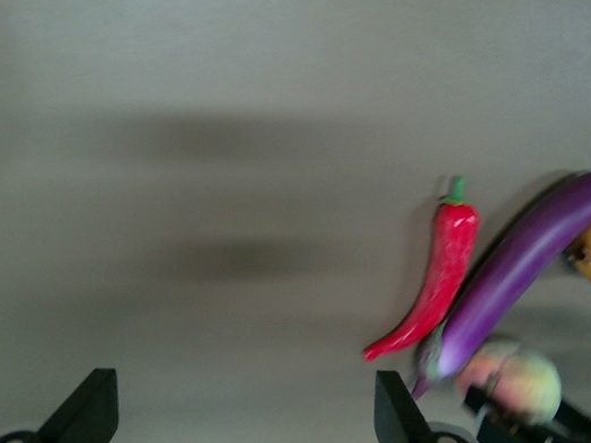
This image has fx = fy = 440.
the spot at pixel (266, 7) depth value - 11.2 inches
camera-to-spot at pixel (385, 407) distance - 5.4 inches
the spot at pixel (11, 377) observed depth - 13.2 inches
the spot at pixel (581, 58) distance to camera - 13.7 inches
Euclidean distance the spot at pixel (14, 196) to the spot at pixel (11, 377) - 6.0 inches
